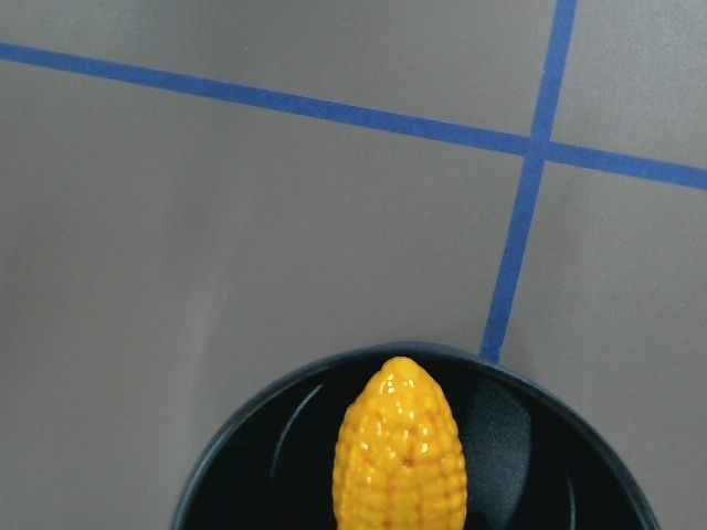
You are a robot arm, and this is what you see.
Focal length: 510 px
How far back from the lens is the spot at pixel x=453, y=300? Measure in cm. 25.9cm.
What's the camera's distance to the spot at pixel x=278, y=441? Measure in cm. 25.4cm.
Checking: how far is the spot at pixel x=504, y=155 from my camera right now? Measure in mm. 260mm.
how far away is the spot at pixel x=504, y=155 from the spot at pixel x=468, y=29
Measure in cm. 6.9cm.
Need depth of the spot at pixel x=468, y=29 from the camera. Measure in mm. 266mm.
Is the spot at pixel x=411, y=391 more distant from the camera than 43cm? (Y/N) N.
